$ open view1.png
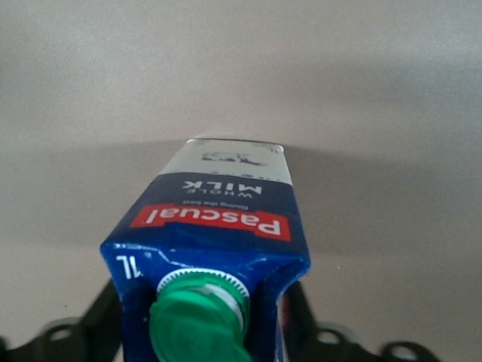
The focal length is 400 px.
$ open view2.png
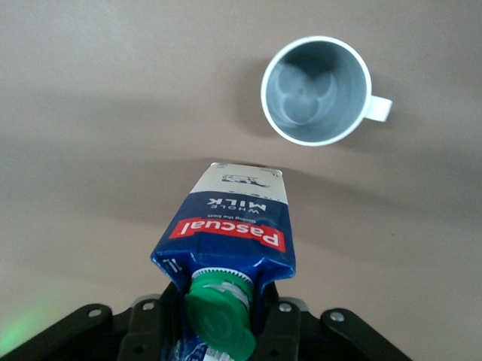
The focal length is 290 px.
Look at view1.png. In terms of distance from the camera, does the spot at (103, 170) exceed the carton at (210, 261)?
yes
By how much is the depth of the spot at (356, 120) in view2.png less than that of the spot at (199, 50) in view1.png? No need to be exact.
0.06 m
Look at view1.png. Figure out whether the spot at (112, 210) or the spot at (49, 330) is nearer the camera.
the spot at (49, 330)
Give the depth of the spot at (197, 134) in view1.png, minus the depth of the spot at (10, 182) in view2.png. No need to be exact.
-0.08 m
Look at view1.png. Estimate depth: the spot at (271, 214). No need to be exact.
0.16 m
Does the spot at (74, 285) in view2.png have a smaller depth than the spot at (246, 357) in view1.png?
no
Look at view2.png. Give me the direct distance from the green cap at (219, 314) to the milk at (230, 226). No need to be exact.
0.05 m
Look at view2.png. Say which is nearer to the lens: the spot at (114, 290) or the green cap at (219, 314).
the green cap at (219, 314)
